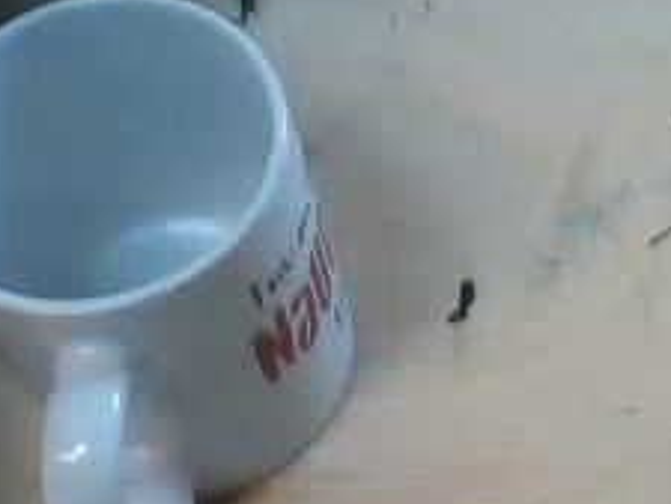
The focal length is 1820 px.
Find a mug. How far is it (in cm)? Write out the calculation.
Pixel: (114, 204)
Edge pixels: (36, 10), (239, 485)
Span in pixels = sqrt((239 - 36)^2 + (485 - 10)^2) = 517 px
Actual span: about 12.1 cm
Depth = focal length * actual span / span in pixels = 1820 * 12.1 / 517 = 42.6 cm
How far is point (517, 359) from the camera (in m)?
0.459
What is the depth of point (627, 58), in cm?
50.2
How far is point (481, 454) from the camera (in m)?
0.447
